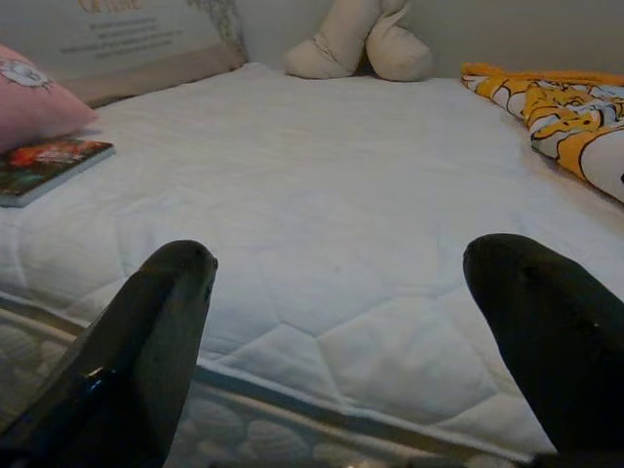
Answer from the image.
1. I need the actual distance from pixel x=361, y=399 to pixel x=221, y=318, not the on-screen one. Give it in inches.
About 5.6 inches
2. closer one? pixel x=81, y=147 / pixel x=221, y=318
Pixel x=221, y=318
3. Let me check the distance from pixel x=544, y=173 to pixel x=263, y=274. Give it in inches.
About 18.3 inches
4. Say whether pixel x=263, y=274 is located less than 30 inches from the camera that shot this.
Yes
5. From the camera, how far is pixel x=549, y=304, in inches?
About 2.9 inches
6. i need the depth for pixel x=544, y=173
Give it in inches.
About 23.5 inches
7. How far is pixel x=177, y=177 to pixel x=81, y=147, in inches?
About 7.9 inches
